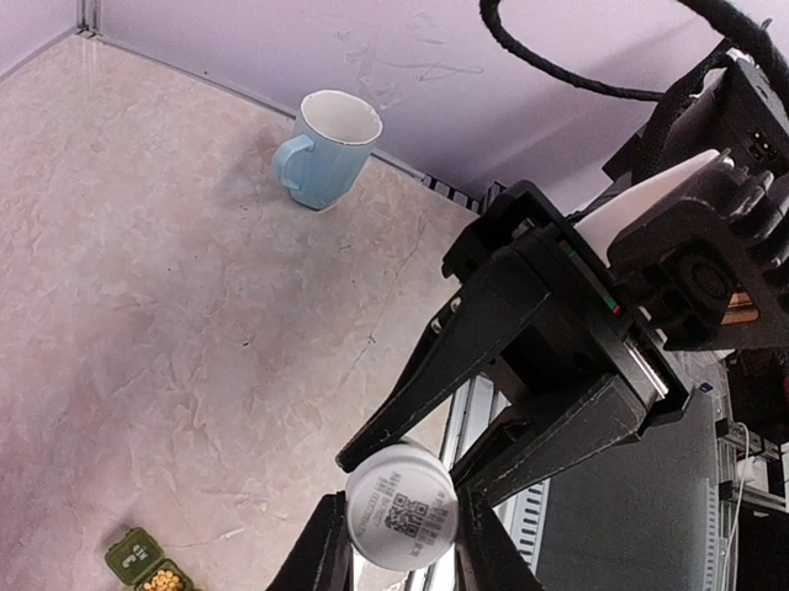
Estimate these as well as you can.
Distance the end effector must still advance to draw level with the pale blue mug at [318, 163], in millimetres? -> I'd say 348 mm.
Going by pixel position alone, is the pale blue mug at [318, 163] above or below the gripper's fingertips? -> In the photo, the pale blue mug at [318, 163] is above the gripper's fingertips.
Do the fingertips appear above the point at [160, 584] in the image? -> Yes.
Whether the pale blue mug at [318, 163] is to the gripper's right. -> No
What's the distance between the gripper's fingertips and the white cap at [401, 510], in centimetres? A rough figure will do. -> Roughly 1 cm.
